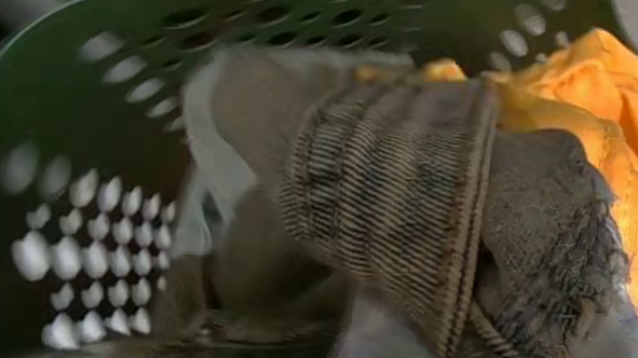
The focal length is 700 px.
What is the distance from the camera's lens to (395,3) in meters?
0.38

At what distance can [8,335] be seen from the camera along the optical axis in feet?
1.02

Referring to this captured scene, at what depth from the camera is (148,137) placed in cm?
39.5

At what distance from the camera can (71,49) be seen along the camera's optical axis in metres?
0.32

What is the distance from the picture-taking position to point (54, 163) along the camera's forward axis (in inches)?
13.75

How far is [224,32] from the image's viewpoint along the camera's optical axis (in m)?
0.35

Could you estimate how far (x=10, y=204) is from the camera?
32.8 cm

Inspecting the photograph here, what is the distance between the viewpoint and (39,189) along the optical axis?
34.4cm

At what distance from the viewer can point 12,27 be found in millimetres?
361

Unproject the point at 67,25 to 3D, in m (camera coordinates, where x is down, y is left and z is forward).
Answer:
(-0.062, 0.101, 0.311)

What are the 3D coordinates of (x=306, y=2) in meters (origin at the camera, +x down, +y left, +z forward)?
(-0.084, 0.004, 0.349)
